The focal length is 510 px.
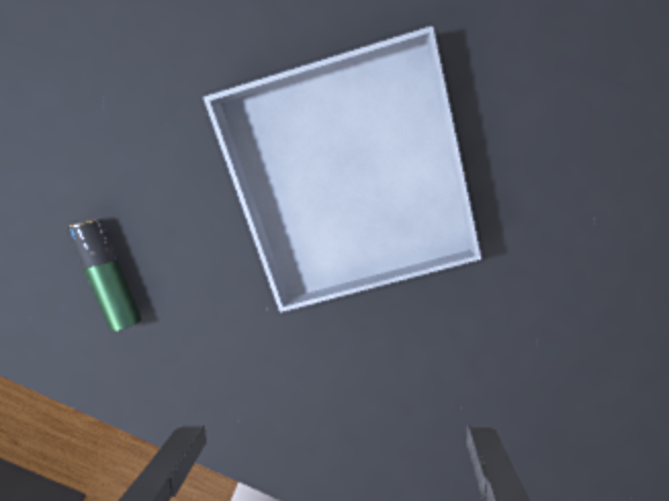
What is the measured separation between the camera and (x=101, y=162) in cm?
34.5

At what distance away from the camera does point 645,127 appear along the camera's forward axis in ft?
1.01

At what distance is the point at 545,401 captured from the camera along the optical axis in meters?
0.35

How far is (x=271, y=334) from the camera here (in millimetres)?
357

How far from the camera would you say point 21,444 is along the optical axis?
1348 millimetres

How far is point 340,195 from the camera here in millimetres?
331

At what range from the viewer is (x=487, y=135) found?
0.32 m

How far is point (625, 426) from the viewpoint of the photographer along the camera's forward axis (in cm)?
34.6
